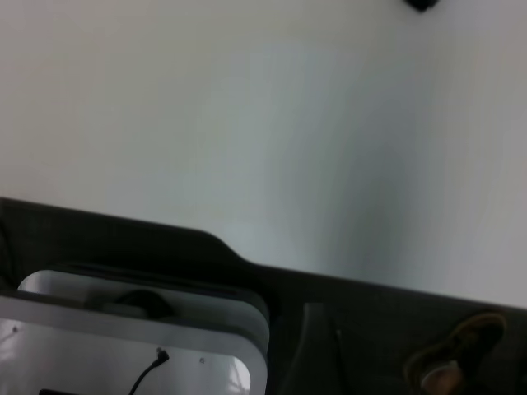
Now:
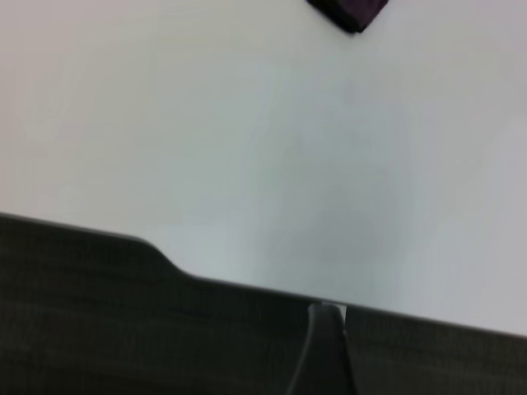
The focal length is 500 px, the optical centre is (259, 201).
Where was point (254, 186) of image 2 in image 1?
[310, 184]
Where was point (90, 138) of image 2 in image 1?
[154, 141]
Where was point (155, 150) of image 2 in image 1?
[215, 151]
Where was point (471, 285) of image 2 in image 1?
[513, 275]
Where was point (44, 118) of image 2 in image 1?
[108, 121]
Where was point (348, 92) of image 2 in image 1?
[412, 79]
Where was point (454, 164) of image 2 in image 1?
[516, 156]
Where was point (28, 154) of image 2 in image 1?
[100, 158]
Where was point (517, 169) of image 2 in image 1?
out of view
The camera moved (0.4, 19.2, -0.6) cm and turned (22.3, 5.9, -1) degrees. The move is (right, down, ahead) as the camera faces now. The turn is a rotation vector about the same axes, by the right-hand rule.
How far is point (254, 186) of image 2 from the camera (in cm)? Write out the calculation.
Same point in image 1: (310, 184)
Lens distortion: small
Without the rotation = (310, 184) rotated by (-22.3, -5.9, 1) degrees = (258, 387)
Parallax in y = 387 - 186 = 201 px
Pixels from centre = 387 - 201 = 186 px
Depth = (focal length · move down - pixels from centre · move ahead) / parallax = (500 · 19.2 - 186 · (-0.6)) / 201 = (9600 - (-111.6)) / 201 = 9711.6 / 201 = 48.3 cm
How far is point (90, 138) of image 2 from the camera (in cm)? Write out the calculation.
Same point in image 1: (154, 141)
Lens distortion: small
Without the rotation = (154, 141) rotated by (-22.3, -5.9, 1) degrees = (94, 338)
Parallax in y = 338 - 138 = 200 px
Pixels from centre = 338 - 201 = 137 px
Depth = (focal length · move down - pixels from centre · move ahead) / parallax = (500 · 19.2 - 137 · (-0.6)) / 200 = (9600 - (-82.2)) / 200 = 9682.2 / 200 = 48.4 cm
